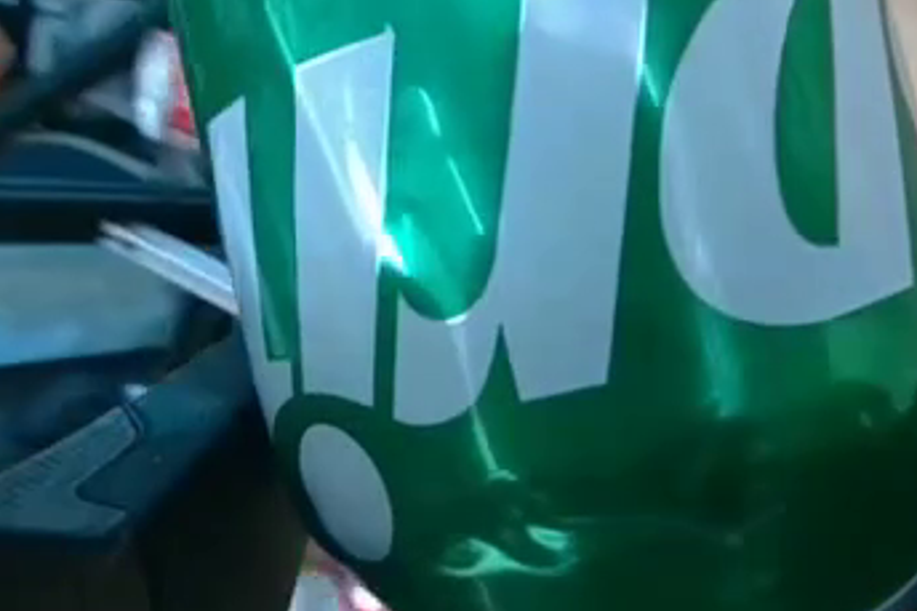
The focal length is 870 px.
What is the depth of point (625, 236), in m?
0.061
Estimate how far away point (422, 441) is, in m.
0.063
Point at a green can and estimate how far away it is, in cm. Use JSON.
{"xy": [611, 326], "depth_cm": 6.0}
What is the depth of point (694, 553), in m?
0.061
